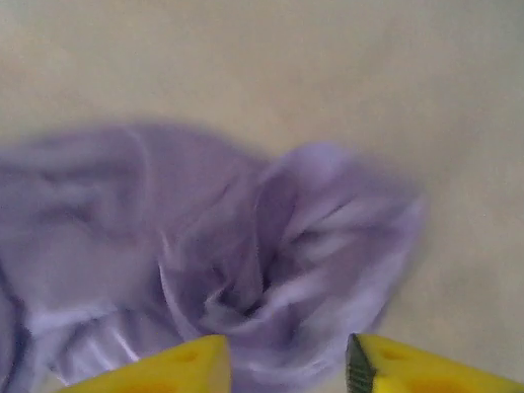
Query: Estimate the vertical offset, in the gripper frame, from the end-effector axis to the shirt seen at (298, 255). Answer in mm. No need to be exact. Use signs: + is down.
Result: 64
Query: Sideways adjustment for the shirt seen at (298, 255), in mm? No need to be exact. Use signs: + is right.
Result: 7
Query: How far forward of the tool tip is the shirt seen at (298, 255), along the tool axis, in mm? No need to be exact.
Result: 139
